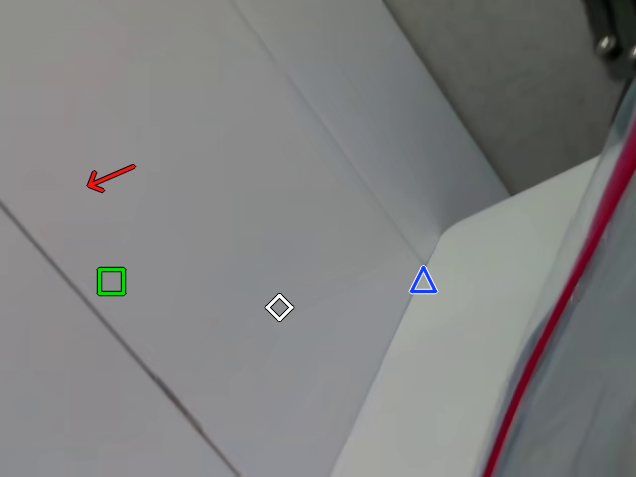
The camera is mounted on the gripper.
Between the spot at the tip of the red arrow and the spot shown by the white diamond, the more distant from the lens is the spot shown by the white diamond.
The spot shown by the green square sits 42.2 centimetres from the camera.
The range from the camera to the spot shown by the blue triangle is 72.5 centimetres.
